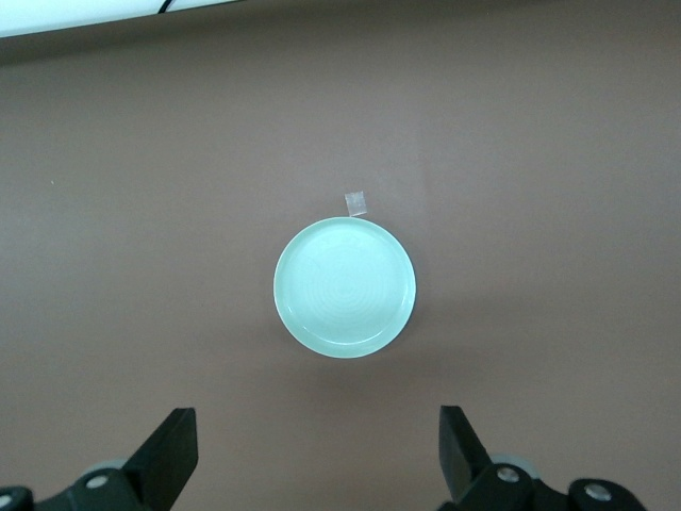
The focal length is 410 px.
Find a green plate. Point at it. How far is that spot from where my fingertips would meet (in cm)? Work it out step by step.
Where the fingertips would meet: at (317, 416), depth ≈ 16.4 cm
Green plate: at (344, 274), depth ≈ 54.5 cm
Ahead = object depth - fingertip depth = 54.5 - 16.4 = 38.1 cm
Right of the fingertips ≈ 1.1 cm
Down from the fingertips ≈ -4.4 cm
Straight-line distance = √(ahead² + right² + down²) = √(38.1² + 1.1² + (-4.4)²) = 38.4 cm
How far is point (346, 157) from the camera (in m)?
0.539
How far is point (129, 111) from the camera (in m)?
0.555
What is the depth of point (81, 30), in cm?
55.3
